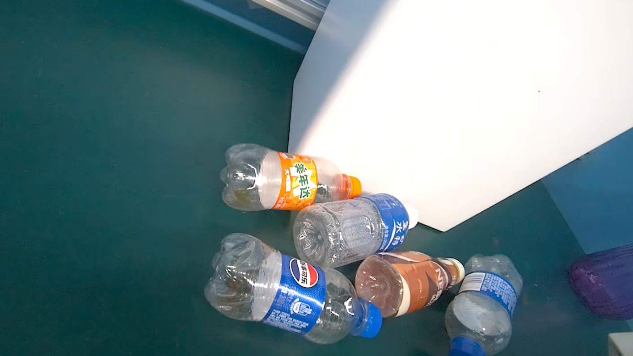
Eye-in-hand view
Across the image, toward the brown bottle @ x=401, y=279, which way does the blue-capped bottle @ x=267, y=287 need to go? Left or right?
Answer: right
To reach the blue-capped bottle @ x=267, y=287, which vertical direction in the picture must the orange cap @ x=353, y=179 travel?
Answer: down
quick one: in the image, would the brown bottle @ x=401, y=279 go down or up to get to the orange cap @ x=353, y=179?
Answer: up
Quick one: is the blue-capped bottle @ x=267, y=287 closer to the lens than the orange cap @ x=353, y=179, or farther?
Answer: closer
